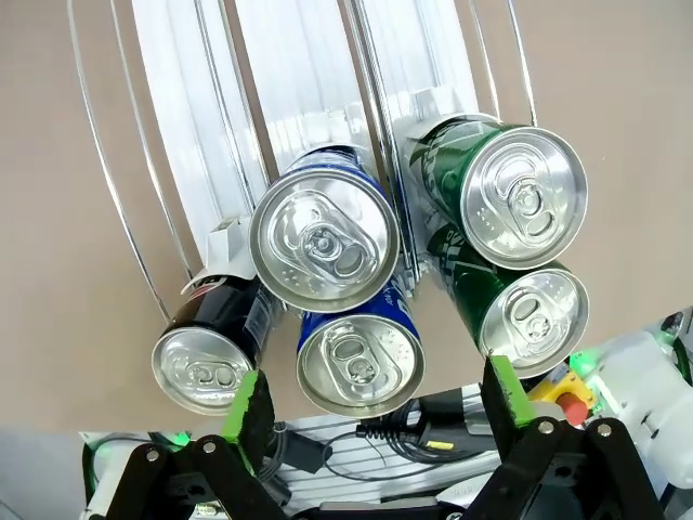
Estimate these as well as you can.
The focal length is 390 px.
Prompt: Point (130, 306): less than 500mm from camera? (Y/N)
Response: Y

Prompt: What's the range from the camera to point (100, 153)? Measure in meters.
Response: about 0.245m

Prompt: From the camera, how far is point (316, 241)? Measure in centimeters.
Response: about 13.4cm

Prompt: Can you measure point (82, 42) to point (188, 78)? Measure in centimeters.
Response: about 10.7cm

